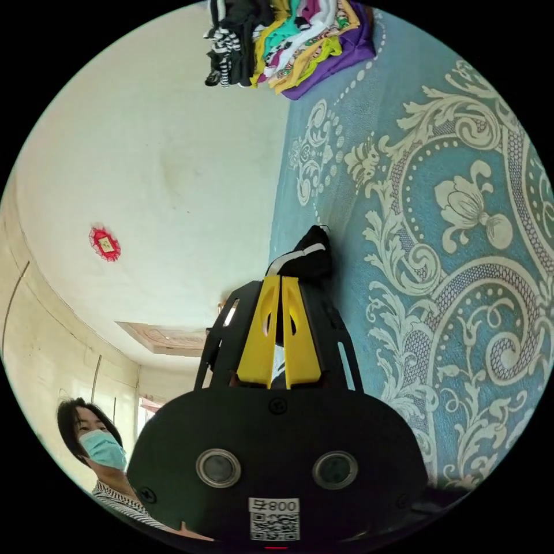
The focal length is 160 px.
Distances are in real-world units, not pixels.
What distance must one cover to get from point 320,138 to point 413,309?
0.998ft

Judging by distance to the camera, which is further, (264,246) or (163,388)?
(163,388)

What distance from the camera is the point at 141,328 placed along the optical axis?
1.563 meters

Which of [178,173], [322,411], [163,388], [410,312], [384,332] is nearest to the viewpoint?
[322,411]

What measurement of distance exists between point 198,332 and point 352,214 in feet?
6.314

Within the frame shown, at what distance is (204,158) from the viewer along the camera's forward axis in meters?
0.490

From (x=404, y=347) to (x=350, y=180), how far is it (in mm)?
187

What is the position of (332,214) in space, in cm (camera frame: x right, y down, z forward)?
(7.9, -9.6, 21.6)

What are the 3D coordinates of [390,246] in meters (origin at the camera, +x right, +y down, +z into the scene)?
(0.097, -0.030, 0.118)

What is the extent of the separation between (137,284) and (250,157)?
113.8cm

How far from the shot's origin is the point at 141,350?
79.03 inches

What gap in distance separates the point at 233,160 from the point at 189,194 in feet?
0.798

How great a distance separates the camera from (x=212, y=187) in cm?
58.2

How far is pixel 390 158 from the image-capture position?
9.7cm

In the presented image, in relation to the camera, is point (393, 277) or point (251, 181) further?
point (251, 181)

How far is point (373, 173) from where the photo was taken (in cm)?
12.3

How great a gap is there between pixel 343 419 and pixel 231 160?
72.8 cm

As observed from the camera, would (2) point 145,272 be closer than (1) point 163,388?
Yes

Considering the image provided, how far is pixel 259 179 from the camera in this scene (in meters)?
0.584

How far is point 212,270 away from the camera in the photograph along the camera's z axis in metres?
0.919

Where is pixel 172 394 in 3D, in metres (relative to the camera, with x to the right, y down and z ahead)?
(-2.162, 2.322, 2.398)

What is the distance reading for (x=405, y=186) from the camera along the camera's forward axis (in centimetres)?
9.1

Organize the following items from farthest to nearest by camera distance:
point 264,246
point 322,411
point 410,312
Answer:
point 264,246
point 410,312
point 322,411
